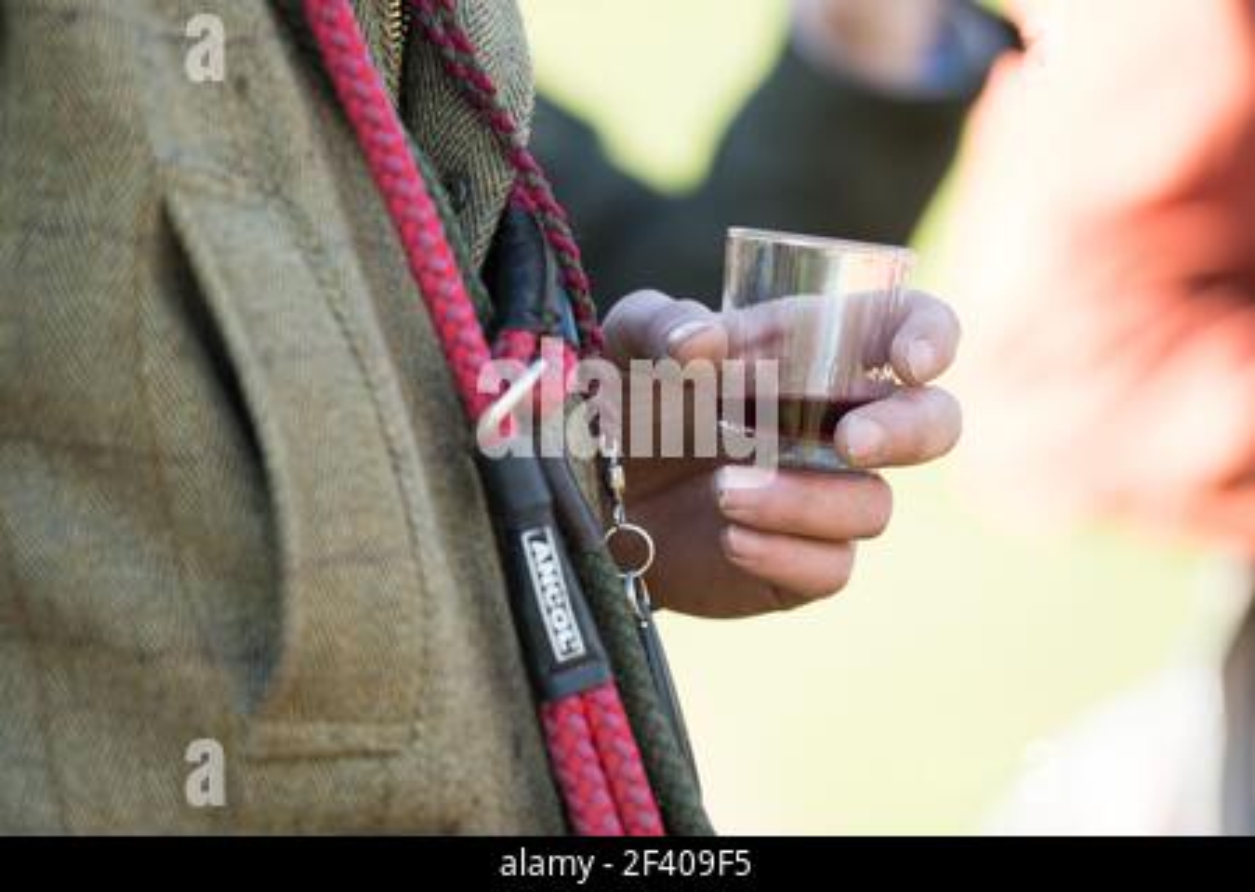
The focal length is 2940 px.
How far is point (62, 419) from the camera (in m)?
0.789
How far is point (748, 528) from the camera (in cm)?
101.6
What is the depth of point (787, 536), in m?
1.021
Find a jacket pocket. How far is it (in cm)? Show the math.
Location: (313, 483)
Opposite edges: (257, 199), (369, 751)
Size in the image = √((369 − 257)² + (751 − 199)²) = 563 px
True size ≈ 15.0 cm
Distance from the camera = focal length × true size ÷ size in the image = 2940 × 15.0 ÷ 563 = 78.3 cm
